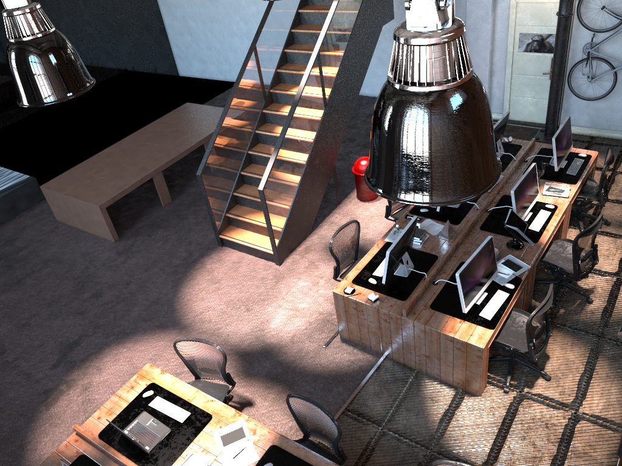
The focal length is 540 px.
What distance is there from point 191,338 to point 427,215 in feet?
11.1

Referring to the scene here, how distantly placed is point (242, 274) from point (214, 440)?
10.6ft

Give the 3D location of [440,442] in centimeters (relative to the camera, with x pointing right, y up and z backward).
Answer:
(124, -201, -516)

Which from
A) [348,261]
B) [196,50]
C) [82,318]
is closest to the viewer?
[348,261]

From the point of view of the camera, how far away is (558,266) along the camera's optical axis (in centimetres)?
609

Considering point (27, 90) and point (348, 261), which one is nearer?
point (27, 90)

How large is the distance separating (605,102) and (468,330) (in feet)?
19.5

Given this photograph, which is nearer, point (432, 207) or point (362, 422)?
point (362, 422)

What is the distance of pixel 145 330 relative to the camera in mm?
7024

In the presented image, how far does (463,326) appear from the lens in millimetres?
5316

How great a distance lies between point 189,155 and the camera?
36.4ft

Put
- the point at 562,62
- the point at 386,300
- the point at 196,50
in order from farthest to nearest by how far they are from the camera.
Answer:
the point at 196,50 > the point at 562,62 > the point at 386,300

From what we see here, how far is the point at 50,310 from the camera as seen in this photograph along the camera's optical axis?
7.63 m

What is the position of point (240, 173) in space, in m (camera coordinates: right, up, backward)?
(-1.09, 0.92, -8.28)

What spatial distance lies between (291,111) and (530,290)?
3.72 metres

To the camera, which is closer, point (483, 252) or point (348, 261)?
point (483, 252)

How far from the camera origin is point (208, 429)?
188 inches

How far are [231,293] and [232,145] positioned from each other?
2240 millimetres

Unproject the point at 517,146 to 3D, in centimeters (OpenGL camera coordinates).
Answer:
(306, 128, -797)

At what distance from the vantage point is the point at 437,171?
1.59 m

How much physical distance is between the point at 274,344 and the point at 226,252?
214 cm

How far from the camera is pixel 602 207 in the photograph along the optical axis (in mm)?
7714

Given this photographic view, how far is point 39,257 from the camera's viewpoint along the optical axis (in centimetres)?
880
